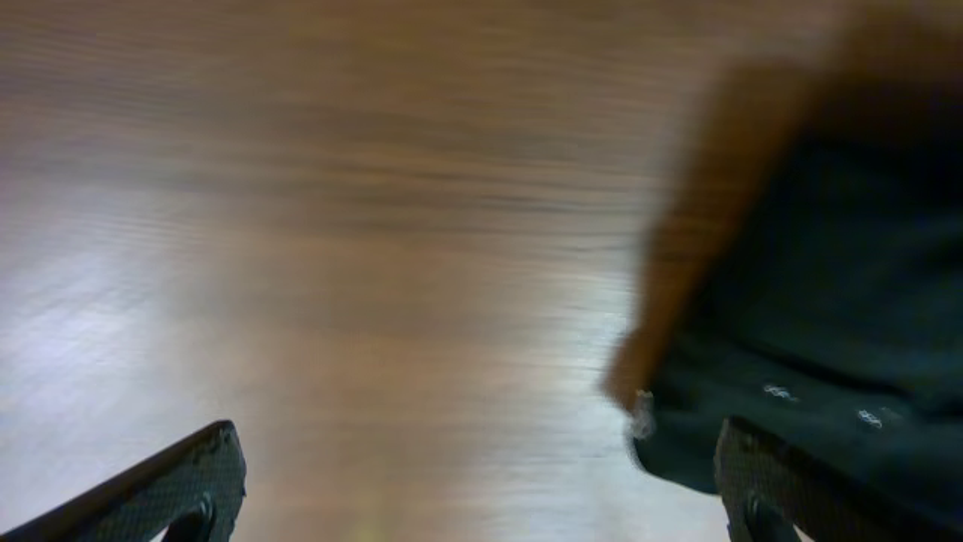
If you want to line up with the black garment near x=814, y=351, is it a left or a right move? right
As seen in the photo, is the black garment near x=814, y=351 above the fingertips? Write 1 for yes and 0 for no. 1
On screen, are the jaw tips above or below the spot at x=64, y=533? above
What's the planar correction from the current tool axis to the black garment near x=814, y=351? right by 4.7 in and down by 1.1 in
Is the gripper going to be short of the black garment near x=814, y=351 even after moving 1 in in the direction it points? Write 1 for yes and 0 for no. 1
